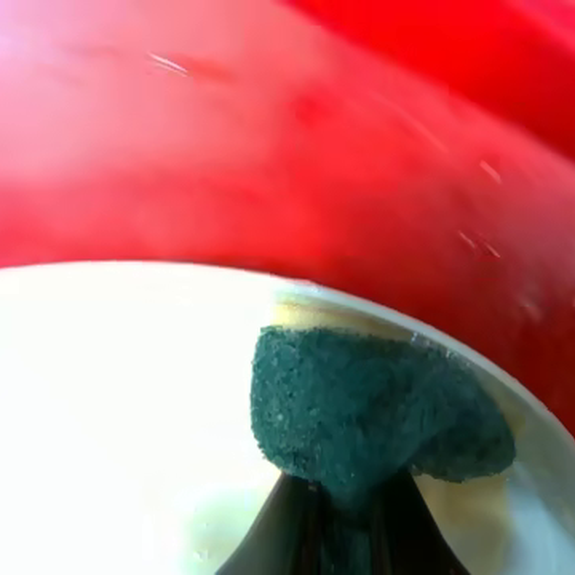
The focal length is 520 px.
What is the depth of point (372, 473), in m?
0.082
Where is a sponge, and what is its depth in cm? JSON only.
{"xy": [372, 408], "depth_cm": 8.7}
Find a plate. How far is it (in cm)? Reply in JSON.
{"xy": [47, 448], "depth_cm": 9.3}
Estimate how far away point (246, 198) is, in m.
0.085
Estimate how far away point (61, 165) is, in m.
0.078
